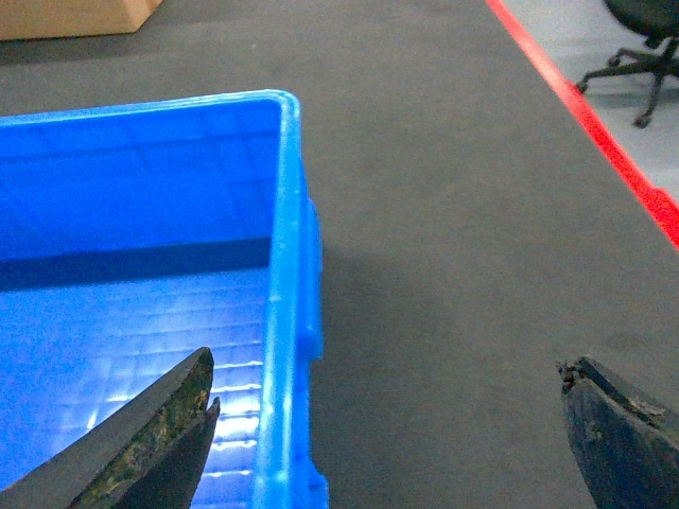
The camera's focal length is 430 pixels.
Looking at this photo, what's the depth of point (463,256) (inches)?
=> 17.4
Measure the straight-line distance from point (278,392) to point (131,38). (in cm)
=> 96.5
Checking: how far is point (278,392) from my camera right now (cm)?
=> 18.4
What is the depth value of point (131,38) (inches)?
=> 34.5
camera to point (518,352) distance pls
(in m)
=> 0.366
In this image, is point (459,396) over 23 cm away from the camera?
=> Yes.
